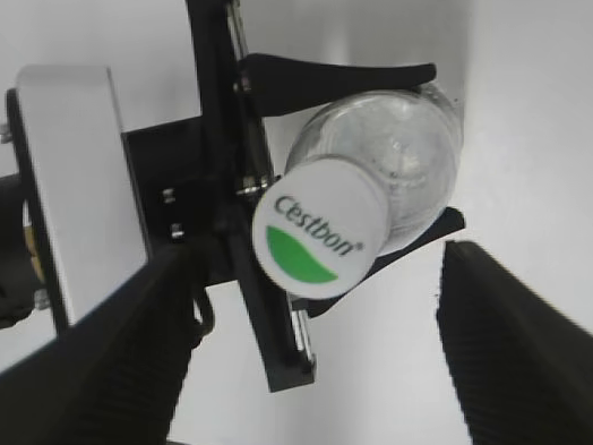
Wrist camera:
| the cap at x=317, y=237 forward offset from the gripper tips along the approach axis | 1.5 centimeters |
